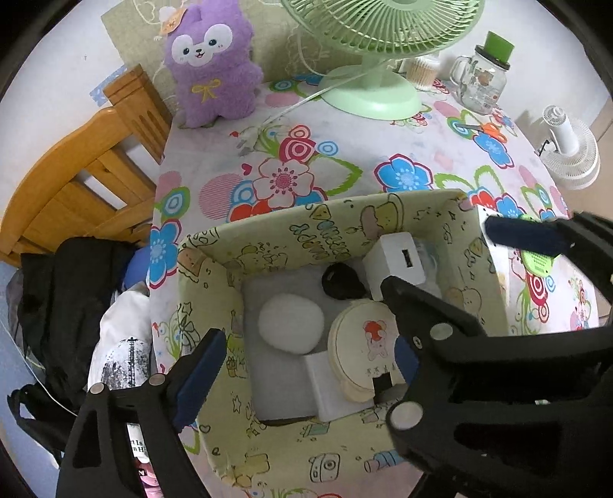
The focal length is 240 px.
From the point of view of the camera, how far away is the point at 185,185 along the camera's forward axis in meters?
0.269

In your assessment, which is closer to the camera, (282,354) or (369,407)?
(369,407)

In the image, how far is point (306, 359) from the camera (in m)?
0.169

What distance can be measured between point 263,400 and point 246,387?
32 mm

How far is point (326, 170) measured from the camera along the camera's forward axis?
10.20 inches

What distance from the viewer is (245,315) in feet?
0.670

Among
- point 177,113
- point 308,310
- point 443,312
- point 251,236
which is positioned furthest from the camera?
point 177,113

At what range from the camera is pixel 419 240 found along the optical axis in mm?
169

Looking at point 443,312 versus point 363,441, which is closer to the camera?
point 443,312

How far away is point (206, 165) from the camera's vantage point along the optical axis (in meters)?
0.276

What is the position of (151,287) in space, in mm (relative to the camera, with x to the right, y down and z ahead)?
(-185, 23, 231)

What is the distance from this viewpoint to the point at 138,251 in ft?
1.924

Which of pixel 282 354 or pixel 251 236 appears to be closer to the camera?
pixel 251 236

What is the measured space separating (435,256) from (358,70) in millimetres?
317

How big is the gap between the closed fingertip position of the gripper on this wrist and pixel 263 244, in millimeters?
62

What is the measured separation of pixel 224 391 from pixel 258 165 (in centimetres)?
24.9

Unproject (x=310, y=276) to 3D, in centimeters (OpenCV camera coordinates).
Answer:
(0.1, 0.8, 21.4)

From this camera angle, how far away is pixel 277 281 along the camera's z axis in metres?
0.212

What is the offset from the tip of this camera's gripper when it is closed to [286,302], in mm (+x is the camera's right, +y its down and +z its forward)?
(-18, -6, 61)

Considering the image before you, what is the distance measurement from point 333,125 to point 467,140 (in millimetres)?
224

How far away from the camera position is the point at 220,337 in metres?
0.105

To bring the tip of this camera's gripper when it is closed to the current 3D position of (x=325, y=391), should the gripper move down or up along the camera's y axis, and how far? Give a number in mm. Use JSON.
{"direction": "down", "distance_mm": 57}

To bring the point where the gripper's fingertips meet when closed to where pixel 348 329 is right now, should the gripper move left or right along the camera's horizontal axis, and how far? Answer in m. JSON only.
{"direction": "right", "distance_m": 0.029}

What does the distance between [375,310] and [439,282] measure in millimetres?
59

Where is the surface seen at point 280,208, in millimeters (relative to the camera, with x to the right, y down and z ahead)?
(-31, -64, 249)

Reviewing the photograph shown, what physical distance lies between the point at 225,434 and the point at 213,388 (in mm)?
32

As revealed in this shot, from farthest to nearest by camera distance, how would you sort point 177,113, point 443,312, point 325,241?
point 177,113
point 325,241
point 443,312
